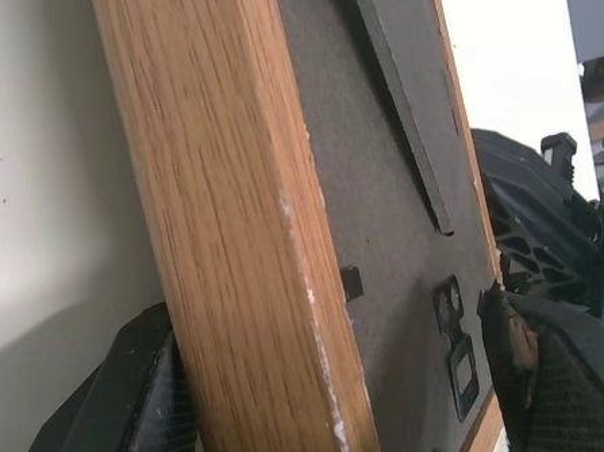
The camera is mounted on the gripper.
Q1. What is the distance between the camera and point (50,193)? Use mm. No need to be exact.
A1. 84 mm.

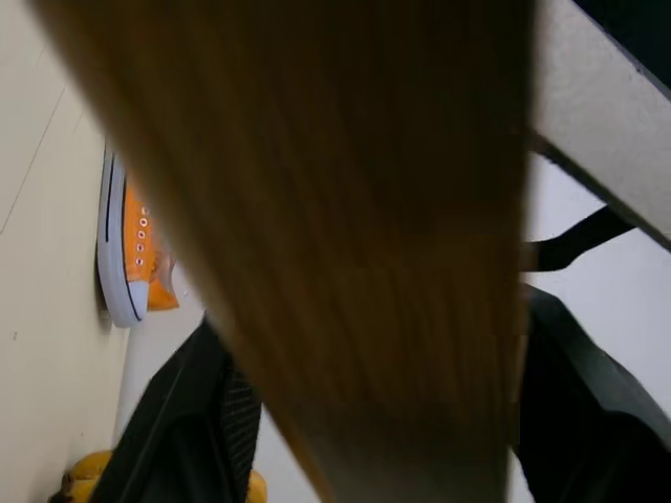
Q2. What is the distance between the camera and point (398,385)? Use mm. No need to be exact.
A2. 60 mm.

